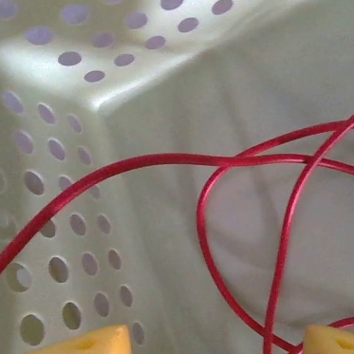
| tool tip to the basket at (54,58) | 4.5 inches |
